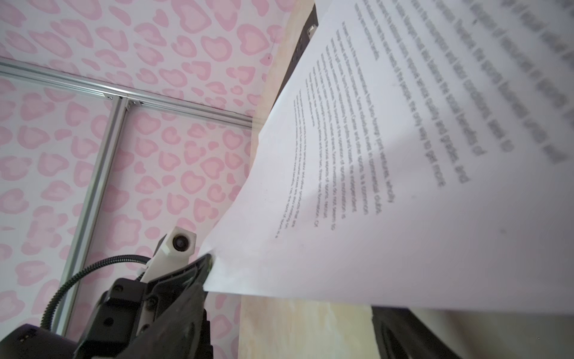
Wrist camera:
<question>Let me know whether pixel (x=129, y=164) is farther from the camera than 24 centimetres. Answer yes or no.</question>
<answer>yes</answer>
